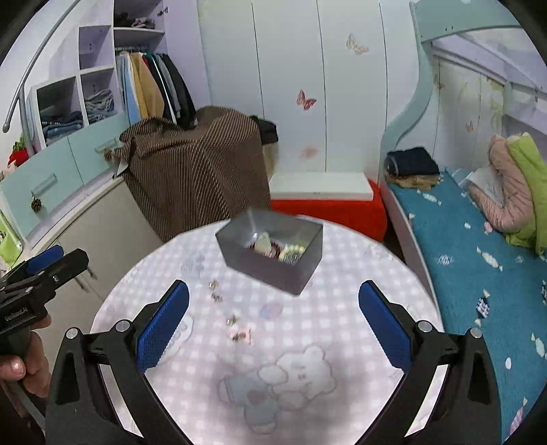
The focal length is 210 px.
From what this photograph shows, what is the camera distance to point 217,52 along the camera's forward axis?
100.7 cm

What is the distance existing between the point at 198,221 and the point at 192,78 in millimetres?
1007

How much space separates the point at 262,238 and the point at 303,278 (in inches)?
4.82

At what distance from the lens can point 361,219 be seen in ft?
3.802

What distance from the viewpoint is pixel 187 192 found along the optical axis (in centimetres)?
75.2

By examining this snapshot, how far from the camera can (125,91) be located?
711 mm

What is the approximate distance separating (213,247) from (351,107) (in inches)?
47.28

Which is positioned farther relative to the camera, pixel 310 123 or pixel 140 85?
pixel 310 123

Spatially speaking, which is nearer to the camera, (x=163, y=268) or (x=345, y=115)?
(x=163, y=268)

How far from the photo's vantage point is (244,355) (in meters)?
0.225

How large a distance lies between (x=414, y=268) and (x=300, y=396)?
0.783 meters

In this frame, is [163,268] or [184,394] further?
[163,268]

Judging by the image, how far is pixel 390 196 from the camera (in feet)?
3.574

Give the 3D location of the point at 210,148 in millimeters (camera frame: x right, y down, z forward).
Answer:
(-225, -267, 697)

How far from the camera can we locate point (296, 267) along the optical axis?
0.256 m

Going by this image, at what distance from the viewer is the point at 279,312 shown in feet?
0.899

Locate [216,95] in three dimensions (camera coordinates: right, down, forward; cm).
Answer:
(-37.7, -85.3, 119.3)

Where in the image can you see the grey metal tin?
(273, 253)
